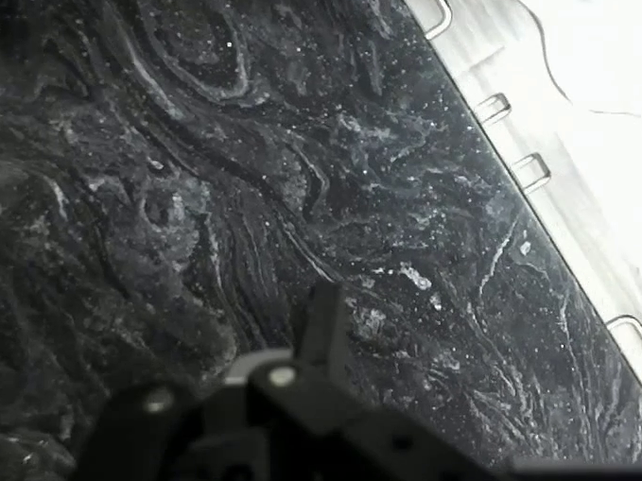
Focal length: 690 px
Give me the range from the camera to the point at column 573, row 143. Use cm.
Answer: Approx. 124.1 centimetres
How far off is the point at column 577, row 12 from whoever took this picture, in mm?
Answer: Approx. 1167 millimetres
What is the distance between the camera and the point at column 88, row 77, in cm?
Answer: Approx. 46.0 centimetres
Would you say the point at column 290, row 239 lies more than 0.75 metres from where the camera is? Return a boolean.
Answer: False
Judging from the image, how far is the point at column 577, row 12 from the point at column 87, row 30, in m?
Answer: Approx. 0.968 metres
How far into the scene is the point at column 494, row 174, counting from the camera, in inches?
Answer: Approx. 17.2 inches
